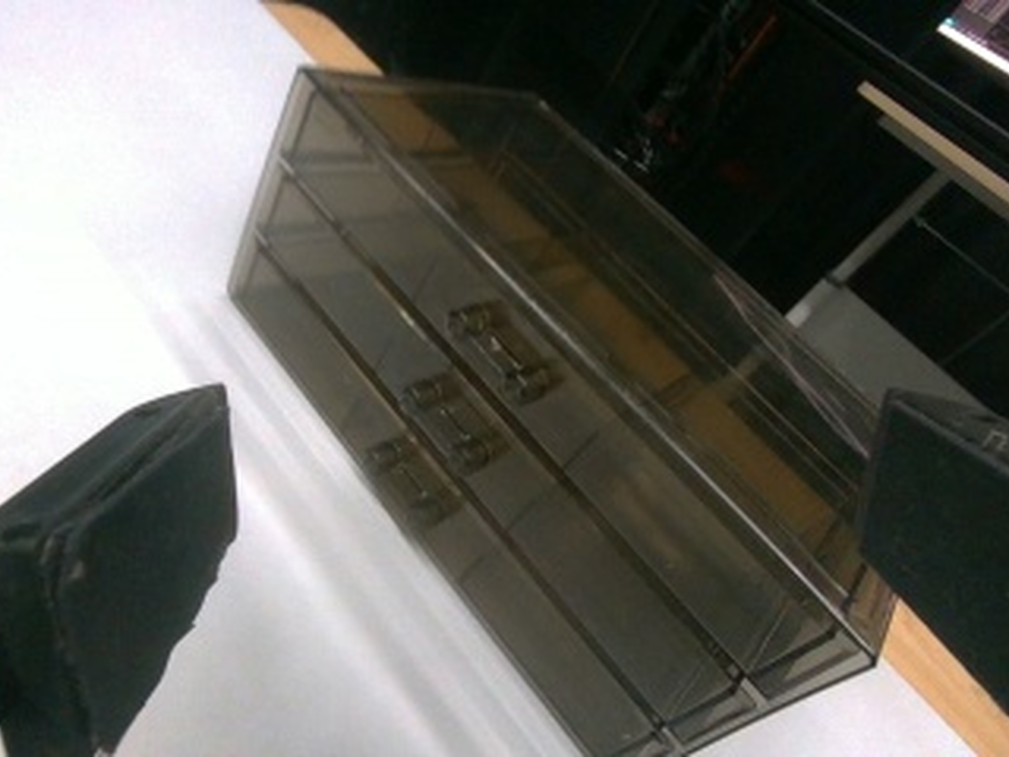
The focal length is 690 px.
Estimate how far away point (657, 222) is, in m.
0.295
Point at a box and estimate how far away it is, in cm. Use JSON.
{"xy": [594, 421], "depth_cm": 18.8}
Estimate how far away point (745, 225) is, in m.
1.662
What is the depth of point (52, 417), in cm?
21.4
